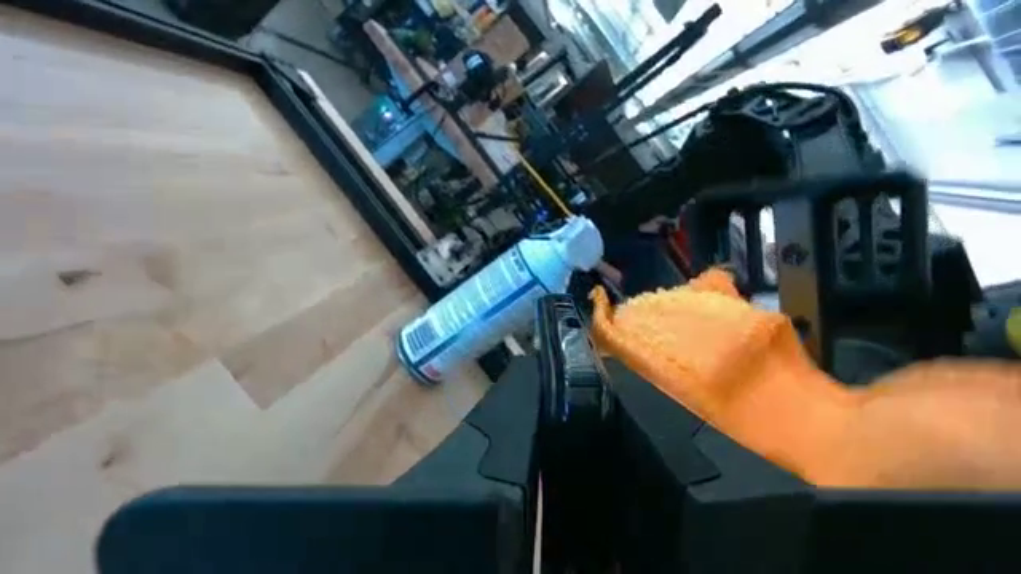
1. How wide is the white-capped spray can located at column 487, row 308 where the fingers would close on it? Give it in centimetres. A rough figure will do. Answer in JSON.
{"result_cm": 7}
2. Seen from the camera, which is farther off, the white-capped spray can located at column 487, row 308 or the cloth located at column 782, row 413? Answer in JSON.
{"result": "white-capped spray can"}
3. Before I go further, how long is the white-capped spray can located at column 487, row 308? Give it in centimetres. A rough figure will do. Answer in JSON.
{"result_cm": 22}
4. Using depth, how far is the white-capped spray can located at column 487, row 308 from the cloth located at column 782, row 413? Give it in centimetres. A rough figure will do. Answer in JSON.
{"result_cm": 36}
